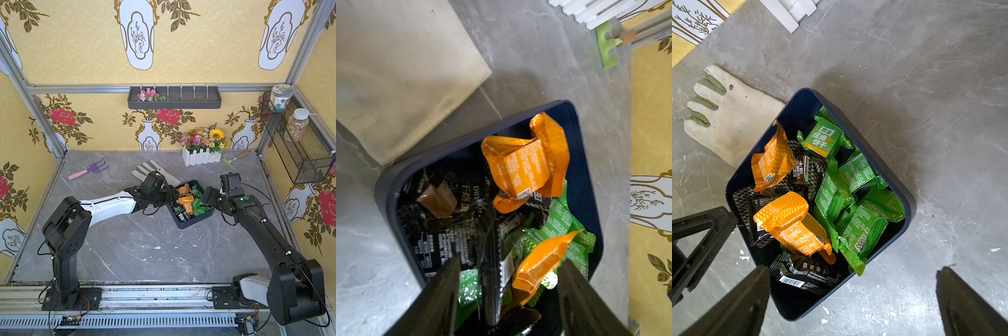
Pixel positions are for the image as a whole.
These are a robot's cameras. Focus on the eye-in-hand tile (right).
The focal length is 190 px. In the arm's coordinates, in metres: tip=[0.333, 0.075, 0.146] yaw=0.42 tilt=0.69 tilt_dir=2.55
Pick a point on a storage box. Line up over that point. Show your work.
Storage box: at (801, 102)
Where the gripper would land: (887, 238)
Error right in the image ≈ -0.106 m
Error up in the image ≈ 0.143 m
Image right, in the arm's axes = (cos(yaw), sin(yaw)) = (cos(0.42), sin(0.42)) = (0.913, 0.408)
Image up, in the arm's axes = (-sin(yaw), cos(yaw)) = (-0.408, 0.913)
Move = error right × image right + error up × image up = -0.106 × (0.913, 0.408) + 0.143 × (-0.408, 0.913) = (-0.155, 0.087) m
Target = tip + move = (0.333, 0.075) + (-0.155, 0.087) = (0.178, 0.162) m
Length of the move = √((-0.155)² + 0.087²) = 0.178 m
Lined up before moving (within 0.02 m)? 0.178 ≥ 0.02, so no
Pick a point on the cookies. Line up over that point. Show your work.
Cookies: at (790, 224)
Where the gripper would land: (887, 238)
Error right in the image ≈ -0.101 m
Error up in the image ≈ 0.006 m
Image right, in the arm's axes = (cos(yaw), sin(yaw)) = (cos(0.42), sin(0.42)) = (0.913, 0.408)
Image up, in the arm's axes = (-sin(yaw), cos(yaw)) = (-0.408, 0.913)
Move = error right × image right + error up × image up = -0.101 × (0.913, 0.408) + 0.006 × (-0.408, 0.913) = (-0.095, -0.036) m
Target = tip + move = (0.333, 0.075) + (-0.095, -0.036) = (0.238, 0.039) m
Length of the move = √((-0.095)² + (-0.036)²) = 0.102 m
Lined up before moving (within 0.02 m)? 0.102 ≥ 0.02, so no
